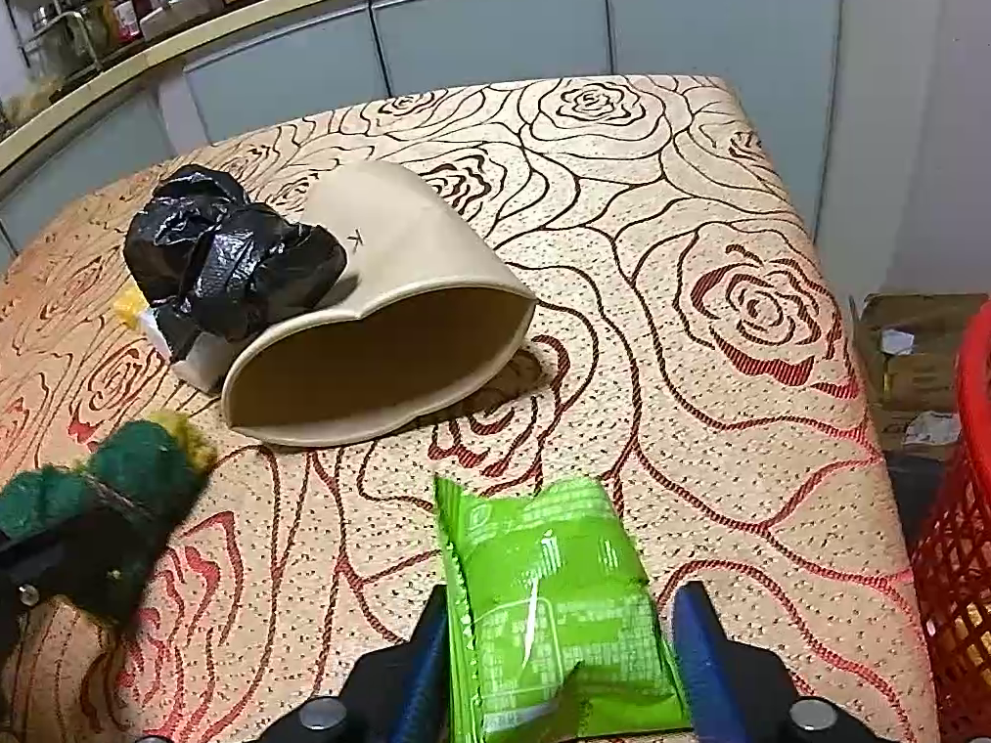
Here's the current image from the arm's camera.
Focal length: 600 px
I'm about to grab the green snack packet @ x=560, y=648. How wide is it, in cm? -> 3.6 centimeters.
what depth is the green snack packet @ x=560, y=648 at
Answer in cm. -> 9.6 centimeters.
